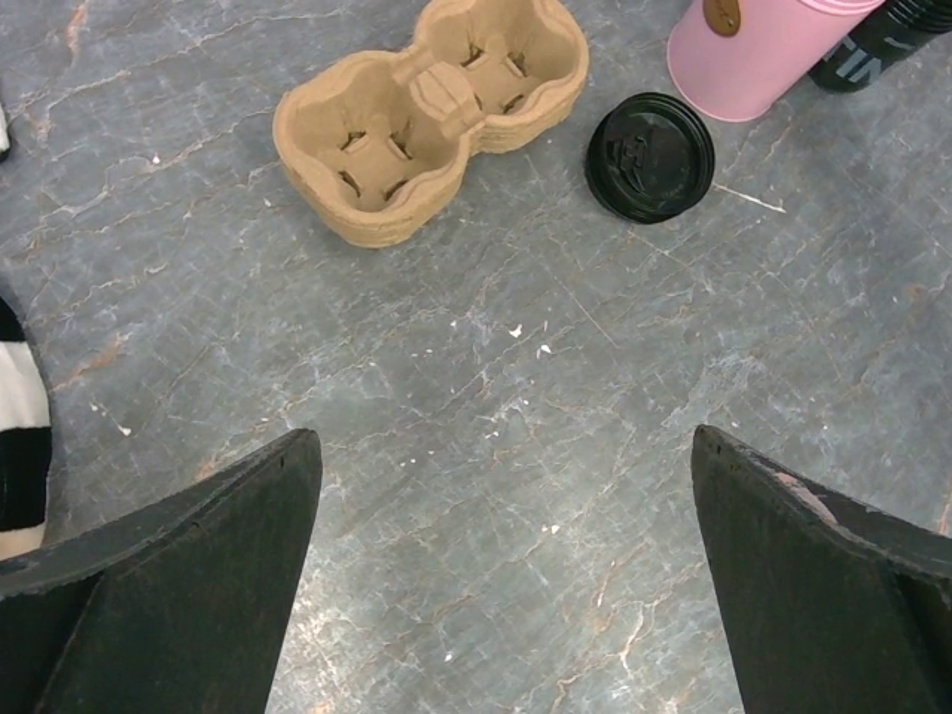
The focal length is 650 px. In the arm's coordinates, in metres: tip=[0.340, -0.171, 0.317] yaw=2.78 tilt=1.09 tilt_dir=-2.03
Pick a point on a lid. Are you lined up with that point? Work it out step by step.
Lid: at (650, 156)
Where the gripper would land if it went straight down: (425, 474)
Error right in the picture ≈ 0.162 m
Error up in the picture ≈ 0.234 m
Picture right, in the arm's axes = (cos(yaw), sin(yaw)) = (cos(2.78), sin(2.78)) = (-0.935, 0.354)
Picture up, in the arm's axes = (-sin(yaw), cos(yaw)) = (-0.354, -0.935)
Move = error right · picture right + error up · picture up = 0.162 · (-0.935, 0.354) + 0.234 · (-0.354, -0.935) = (-0.234, -0.161) m
Target = tip + move = (0.340, -0.171) + (-0.234, -0.161) = (0.106, -0.332) m
Length of the move = √((-0.234)² + (-0.161)²) = 0.284 m
Lined up (within 0.02 m)? 0.284 ≥ 0.02, so no
